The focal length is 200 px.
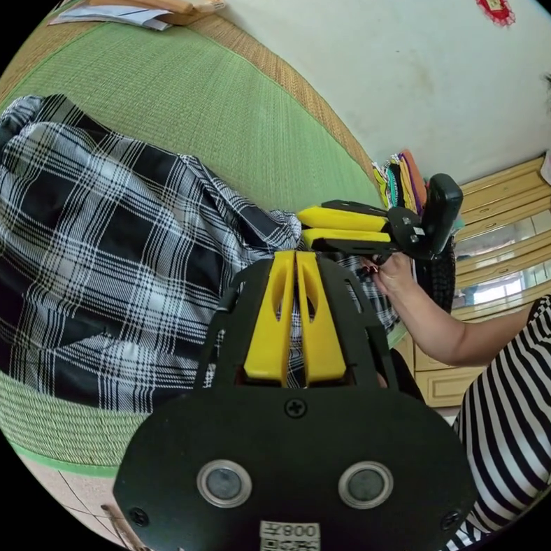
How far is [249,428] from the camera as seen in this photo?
0.149ft

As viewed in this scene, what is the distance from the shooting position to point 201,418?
0.155 ft

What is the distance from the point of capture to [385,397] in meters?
0.05

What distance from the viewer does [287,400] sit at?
0.05 metres

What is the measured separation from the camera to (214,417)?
0.156 ft

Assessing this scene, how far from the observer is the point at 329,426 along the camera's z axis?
44 mm

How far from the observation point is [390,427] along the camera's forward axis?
0.132ft

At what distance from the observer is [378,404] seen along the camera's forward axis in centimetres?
4.6

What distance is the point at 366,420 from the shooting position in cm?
4.3
